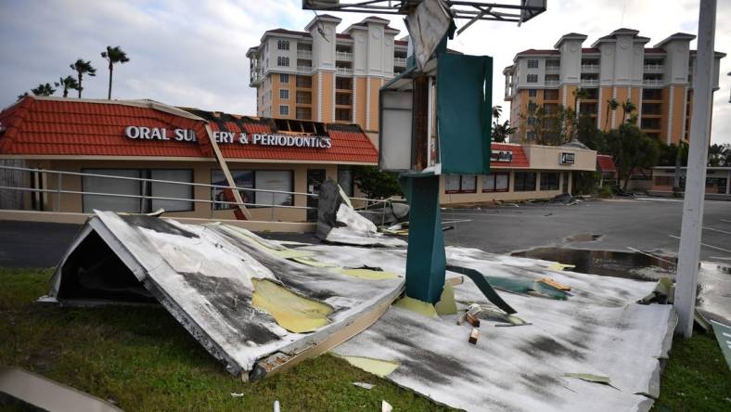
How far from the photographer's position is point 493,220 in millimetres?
27891

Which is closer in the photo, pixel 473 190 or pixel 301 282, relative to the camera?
pixel 301 282

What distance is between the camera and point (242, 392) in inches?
174

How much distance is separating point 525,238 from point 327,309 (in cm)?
1602

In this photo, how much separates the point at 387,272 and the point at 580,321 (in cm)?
356

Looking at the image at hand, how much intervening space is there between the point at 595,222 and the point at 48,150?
26.1m

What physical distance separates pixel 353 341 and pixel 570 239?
1760cm

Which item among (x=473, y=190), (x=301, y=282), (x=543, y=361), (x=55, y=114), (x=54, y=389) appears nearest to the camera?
(x=54, y=389)

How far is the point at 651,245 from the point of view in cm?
1998

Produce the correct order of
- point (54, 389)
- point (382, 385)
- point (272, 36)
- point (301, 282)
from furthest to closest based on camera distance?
point (272, 36) > point (301, 282) > point (382, 385) > point (54, 389)

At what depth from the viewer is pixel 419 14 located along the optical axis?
24.5 ft

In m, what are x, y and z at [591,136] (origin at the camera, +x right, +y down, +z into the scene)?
(32.01, -9.79, 72.00)

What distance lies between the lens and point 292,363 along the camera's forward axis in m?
5.06

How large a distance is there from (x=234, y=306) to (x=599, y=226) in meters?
24.6

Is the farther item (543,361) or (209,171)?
(209,171)

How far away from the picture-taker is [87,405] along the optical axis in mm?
3754

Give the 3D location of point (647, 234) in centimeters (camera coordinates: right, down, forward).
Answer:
(1291, 130, 2330)

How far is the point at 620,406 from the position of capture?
529 cm

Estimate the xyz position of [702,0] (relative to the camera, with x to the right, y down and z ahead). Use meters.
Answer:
(5.67, -3.46, 8.55)

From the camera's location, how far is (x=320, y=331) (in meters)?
5.57

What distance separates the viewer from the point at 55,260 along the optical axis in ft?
31.1

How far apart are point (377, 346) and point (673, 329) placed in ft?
16.9

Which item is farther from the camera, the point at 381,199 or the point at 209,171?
the point at 381,199
